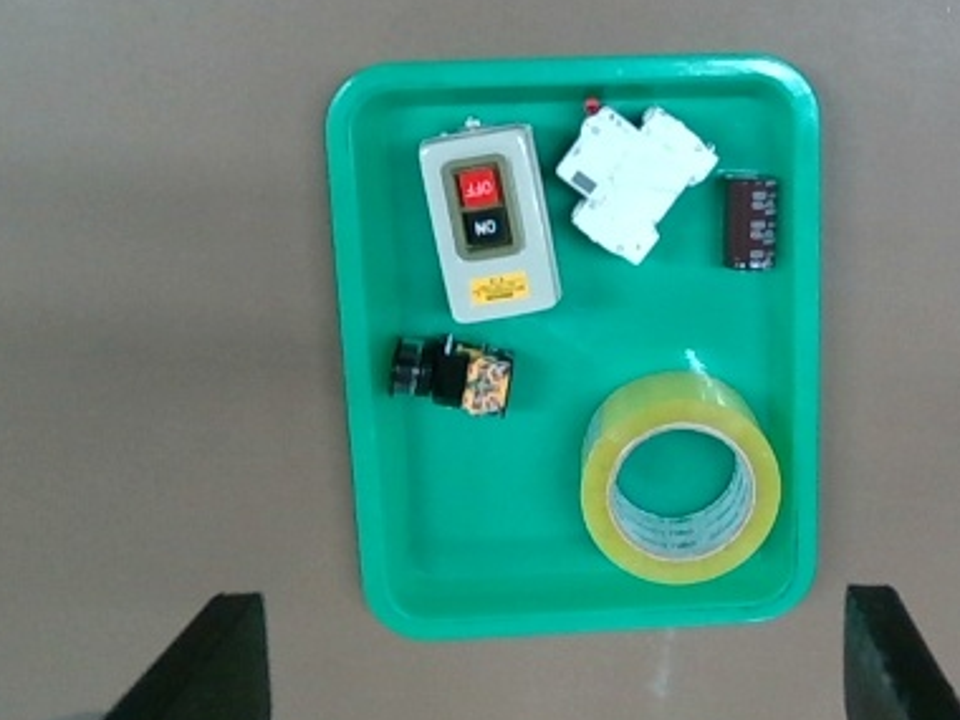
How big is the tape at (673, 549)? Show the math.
Real span ≈ 11.8 cm
Edge pixels: (680, 372), (680, 582)
Apparent span = 582 − 372 = 210 px
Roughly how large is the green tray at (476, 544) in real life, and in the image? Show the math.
Real span ≈ 33.3 cm
Edge pixels: (569, 58), (595, 631)
Apparent span = √((595 − 569)² + (631 − 58)²) = 574 px
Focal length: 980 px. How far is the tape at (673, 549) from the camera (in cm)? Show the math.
Distance = focal length × real span ÷ apparent span = 980 × 11.8 ÷ 210 = 55.1 cm
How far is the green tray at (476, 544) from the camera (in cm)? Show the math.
Distance = focal length × real span ÷ apparent span = 980 × 33.3 ÷ 574 = 56.9 cm
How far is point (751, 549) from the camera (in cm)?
55.4
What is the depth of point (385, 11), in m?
0.532
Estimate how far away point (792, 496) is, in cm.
57.5
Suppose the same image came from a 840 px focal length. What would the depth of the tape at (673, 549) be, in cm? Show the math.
Distance = focal length × real span ÷ apparent span = 840 × 11.8 ÷ 210 = 47.2 cm
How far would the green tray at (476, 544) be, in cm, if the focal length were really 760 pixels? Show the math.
Distance = focal length × real span ÷ apparent span = 760 × 33.3 ÷ 574 = 44.1 cm
